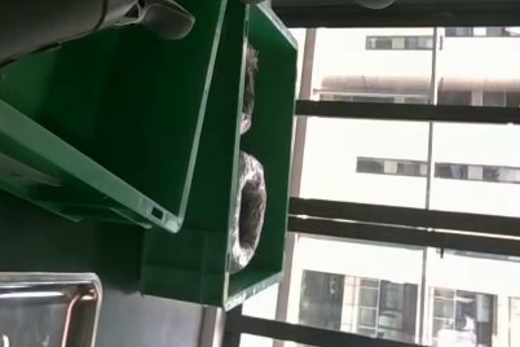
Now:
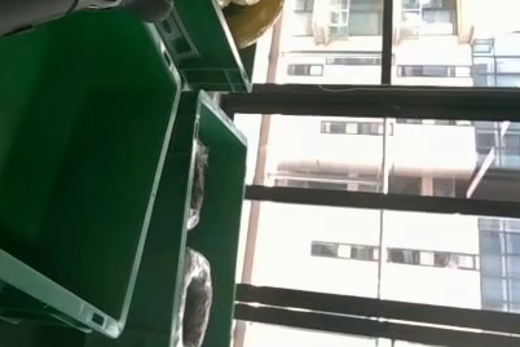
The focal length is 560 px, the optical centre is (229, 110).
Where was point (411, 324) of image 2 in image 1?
[460, 233]
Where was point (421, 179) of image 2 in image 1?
[470, 93]
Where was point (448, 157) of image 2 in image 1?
[500, 68]
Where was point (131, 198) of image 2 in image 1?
[184, 97]
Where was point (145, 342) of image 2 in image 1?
[203, 241]
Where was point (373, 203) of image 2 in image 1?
[422, 115]
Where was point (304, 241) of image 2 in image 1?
[350, 157]
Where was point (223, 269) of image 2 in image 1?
[275, 176]
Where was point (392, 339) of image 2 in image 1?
[441, 248]
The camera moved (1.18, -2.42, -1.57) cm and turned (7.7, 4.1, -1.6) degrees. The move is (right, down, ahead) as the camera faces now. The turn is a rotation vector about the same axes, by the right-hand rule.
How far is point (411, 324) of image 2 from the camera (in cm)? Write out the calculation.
Same point in image 1: (460, 233)
Lens distortion: small
With the camera's turn undone = (460, 233) rotated by (-7.7, -4.1, 1.6) degrees = (418, 316)
Disparity in y = 316 - 324 = -8 px, too small to triangulate
Estimated depth ≈ 158.5 cm
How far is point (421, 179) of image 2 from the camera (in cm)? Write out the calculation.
Same point in image 1: (470, 93)
Lens distortion: small
With the camera's turn undone = (470, 93) rotated by (-7.7, -4.1, 1.6) degrees = (424, 174)
Disparity in y = 174 - 179 = -5 px, too small to triangulate
Estimated depth ≈ 173.7 cm
